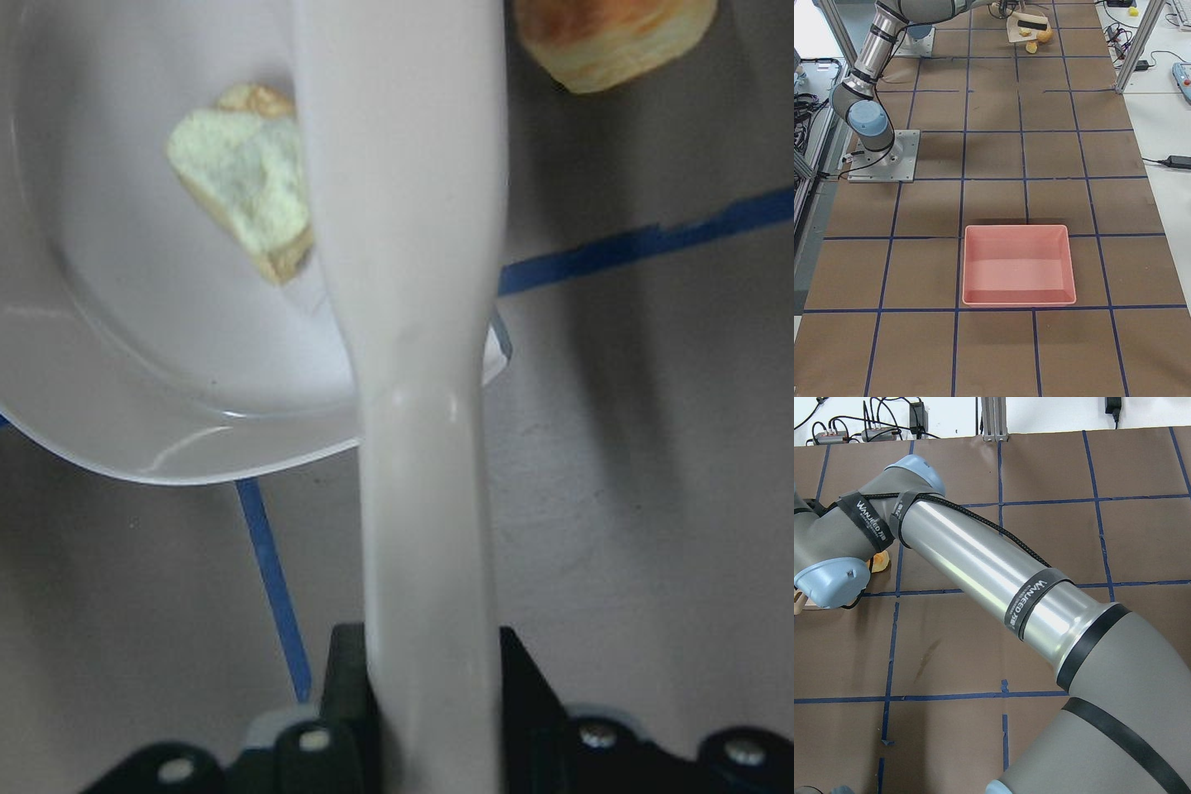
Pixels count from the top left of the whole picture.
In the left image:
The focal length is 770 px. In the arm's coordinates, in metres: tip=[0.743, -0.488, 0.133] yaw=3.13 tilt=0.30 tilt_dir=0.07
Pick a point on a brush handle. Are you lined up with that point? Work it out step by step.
Brush handle: pixel (416, 333)
Where the gripper would land: (425, 673)
Offset right in the picture ≈ 0.003 m
Offset up in the picture ≈ 0.071 m
Picture right, in the arm's axes = (cos(yaw), sin(yaw)) = (cos(3.13), sin(3.13)) = (-1.000, 0.012)
Picture up, in the arm's axes = (-sin(yaw), cos(yaw)) = (-0.012, -1.000)
Move = offset right × picture right + offset up × picture up = 0.003 × (-1.000, 0.012) + 0.071 × (-0.012, -1.000) = (-0.004, -0.071) m
Goal = tip + move = (0.743, -0.488) + (-0.004, -0.071) = (0.739, -0.559) m
Distance to move = √((-0.004)² + (-0.071)²) = 0.071 m
Lined up (within 0.02 m)? 0.071 ≥ 0.02, so no
